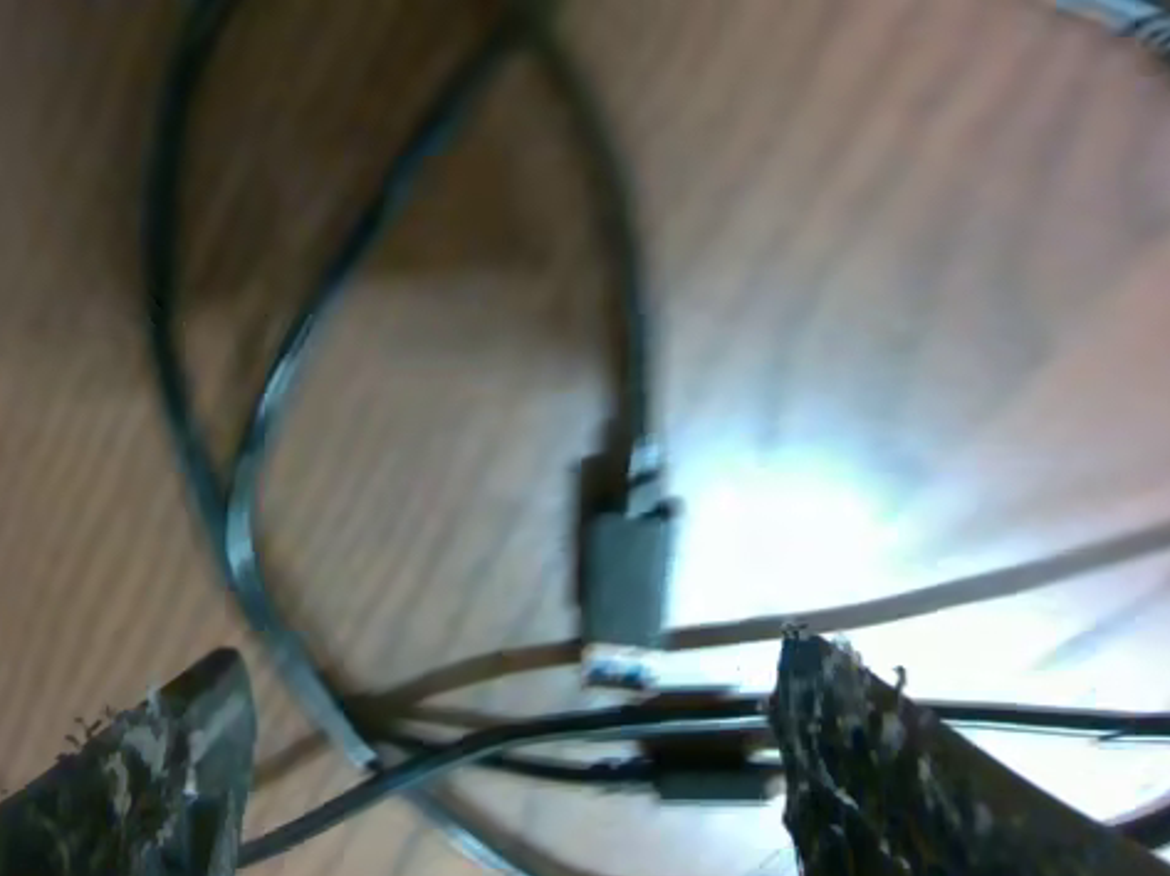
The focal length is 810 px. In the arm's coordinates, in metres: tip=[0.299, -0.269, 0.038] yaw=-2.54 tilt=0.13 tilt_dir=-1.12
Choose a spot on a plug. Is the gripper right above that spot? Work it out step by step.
Plug: pixel (627, 567)
Spot straight below the gripper: (490, 554)
Gap right in the picture ≈ 0.024 m
Gap up in the picture ≈ -0.001 m
Picture right, in the arm's axes = (cos(yaw), sin(yaw)) = (cos(-2.54), sin(-2.54)) = (-0.824, -0.566)
Picture up, in the arm's axes = (-sin(yaw), cos(yaw)) = (0.566, -0.824)
Move = gap right * picture right + gap up * picture up = 0.024 * (-0.824, -0.566) + (-0.001) * (0.566, -0.824) = (-0.020, -0.013) m
Target = tip + move = (0.299, -0.269) + (-0.020, -0.013) = (0.279, -0.282) m
Distance to move = sqrt((-0.020)^2 + (-0.013)^2) = 0.024 m
Lined up (within 0.02 m)? 0.024 >= 0.02, so no
